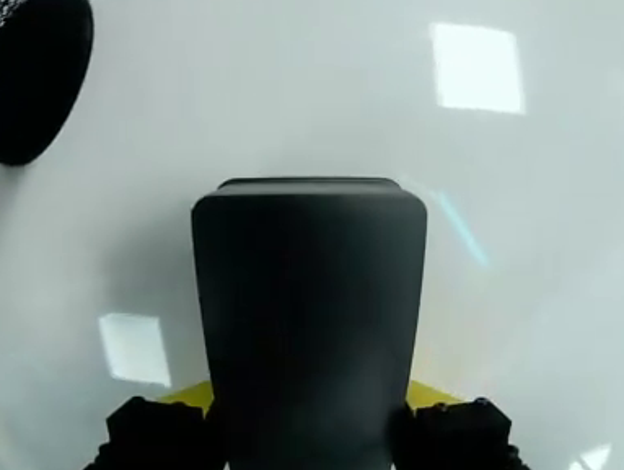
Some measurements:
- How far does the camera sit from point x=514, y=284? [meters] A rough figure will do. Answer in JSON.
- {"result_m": 0.10}
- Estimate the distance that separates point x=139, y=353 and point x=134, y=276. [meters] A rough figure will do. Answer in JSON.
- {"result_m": 0.03}
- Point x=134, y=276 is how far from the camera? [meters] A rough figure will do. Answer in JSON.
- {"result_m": 0.11}
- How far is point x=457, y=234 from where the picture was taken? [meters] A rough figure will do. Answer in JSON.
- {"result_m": 0.10}
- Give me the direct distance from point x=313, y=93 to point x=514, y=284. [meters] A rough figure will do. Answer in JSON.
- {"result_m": 0.09}
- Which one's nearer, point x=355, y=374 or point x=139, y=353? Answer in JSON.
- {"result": "point x=355, y=374"}
